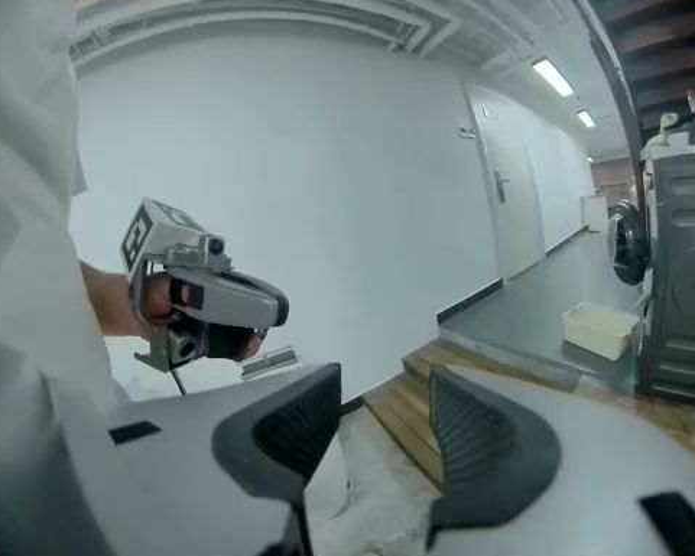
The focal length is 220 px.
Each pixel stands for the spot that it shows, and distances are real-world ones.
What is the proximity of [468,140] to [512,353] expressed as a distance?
175.5 centimetres

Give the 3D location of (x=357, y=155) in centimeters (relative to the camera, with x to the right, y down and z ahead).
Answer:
(4.4, -74.4, 120.8)

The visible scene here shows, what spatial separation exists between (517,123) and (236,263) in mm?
3320

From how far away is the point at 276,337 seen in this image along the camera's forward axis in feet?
3.77

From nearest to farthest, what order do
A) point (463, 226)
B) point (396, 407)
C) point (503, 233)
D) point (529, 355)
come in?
point (529, 355) < point (396, 407) < point (463, 226) < point (503, 233)

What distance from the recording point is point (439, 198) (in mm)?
1444

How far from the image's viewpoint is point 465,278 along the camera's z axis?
1.59m

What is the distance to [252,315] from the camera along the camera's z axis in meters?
0.17

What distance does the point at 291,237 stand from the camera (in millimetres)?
1134

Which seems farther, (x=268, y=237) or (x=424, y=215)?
(x=424, y=215)

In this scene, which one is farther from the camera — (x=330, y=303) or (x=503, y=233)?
(x=503, y=233)

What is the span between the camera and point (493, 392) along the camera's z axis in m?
0.07

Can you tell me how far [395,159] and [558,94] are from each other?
3957mm

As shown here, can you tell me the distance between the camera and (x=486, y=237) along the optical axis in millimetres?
1659

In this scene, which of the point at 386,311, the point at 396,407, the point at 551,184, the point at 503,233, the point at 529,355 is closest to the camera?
the point at 529,355

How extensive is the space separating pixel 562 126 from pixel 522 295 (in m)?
4.25

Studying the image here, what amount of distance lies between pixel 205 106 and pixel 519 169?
2908mm

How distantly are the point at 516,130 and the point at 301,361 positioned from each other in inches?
128.02

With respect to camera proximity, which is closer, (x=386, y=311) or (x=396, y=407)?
(x=396, y=407)

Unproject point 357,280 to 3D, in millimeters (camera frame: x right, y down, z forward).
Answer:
(58, 18, 1278)

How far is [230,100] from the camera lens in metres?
0.94

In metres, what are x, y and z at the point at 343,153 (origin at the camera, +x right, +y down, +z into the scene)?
(-0.043, -0.731, 1.178)

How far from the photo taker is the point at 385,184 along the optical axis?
128.5 cm
